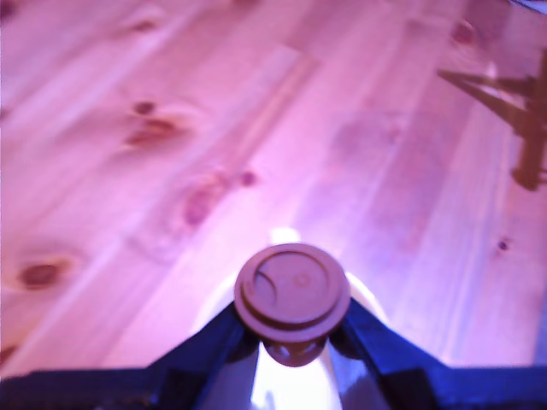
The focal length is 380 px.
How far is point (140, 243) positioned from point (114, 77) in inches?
6.29

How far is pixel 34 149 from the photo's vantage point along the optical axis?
0.949 ft

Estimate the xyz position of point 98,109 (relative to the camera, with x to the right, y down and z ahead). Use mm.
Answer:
(-142, -79, 312)

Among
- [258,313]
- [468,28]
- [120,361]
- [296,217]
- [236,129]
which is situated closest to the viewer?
[258,313]

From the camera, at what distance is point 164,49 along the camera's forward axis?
350 mm

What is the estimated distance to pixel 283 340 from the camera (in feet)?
0.277

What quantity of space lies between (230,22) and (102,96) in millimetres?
142

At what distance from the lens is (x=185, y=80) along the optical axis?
33.4 cm

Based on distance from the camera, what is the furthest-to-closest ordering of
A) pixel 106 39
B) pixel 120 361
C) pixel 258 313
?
pixel 106 39 > pixel 120 361 > pixel 258 313

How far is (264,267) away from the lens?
0.094m

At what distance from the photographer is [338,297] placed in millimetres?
91

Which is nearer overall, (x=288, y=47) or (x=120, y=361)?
(x=120, y=361)

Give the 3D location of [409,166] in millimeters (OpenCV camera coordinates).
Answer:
(105, -33, 303)

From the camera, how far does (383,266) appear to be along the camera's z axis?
26.1 cm

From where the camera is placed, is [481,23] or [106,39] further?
[481,23]

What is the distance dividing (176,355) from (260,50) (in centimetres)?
32.7

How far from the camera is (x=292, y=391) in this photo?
0.217 meters

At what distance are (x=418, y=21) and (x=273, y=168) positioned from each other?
0.237m

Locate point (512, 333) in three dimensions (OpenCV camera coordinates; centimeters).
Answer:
(14.8, 7.9, 24.3)

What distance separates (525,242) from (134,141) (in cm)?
29.8

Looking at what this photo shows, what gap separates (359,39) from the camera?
374 mm

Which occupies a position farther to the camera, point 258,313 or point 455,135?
point 455,135

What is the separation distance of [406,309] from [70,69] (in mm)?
328
